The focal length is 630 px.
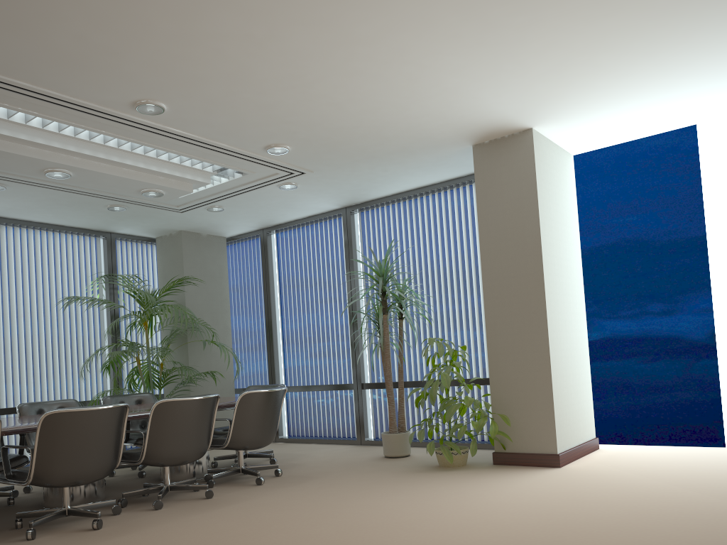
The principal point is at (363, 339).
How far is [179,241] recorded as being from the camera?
28.6ft

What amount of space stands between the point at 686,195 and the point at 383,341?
2781 centimetres

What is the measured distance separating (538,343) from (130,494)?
370cm

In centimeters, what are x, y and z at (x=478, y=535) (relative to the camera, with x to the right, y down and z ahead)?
(66, 112, 358)

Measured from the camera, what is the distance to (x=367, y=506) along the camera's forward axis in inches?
177

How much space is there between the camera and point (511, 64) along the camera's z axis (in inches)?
172

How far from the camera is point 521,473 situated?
535 cm

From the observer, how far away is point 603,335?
30.2 meters

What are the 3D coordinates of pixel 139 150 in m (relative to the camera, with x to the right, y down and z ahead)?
(-2.02, -1.70, 5.64)

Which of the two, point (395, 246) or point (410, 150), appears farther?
point (395, 246)

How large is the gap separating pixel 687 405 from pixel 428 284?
85.4ft

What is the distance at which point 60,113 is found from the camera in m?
4.68

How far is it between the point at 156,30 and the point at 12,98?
1467mm

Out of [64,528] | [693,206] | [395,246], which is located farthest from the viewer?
[693,206]

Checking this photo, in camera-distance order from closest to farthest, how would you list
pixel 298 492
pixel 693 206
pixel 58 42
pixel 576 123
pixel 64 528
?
1. pixel 58 42
2. pixel 64 528
3. pixel 298 492
4. pixel 576 123
5. pixel 693 206

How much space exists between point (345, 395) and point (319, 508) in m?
3.74

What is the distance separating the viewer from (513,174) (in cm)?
574

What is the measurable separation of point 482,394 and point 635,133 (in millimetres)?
3053

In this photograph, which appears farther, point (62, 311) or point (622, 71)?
point (62, 311)

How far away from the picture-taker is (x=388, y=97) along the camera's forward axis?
4785mm

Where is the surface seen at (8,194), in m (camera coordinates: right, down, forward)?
(-3.74, -1.52, 6.58)

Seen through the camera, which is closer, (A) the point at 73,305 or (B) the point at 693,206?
(A) the point at 73,305

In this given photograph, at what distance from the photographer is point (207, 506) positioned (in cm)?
485
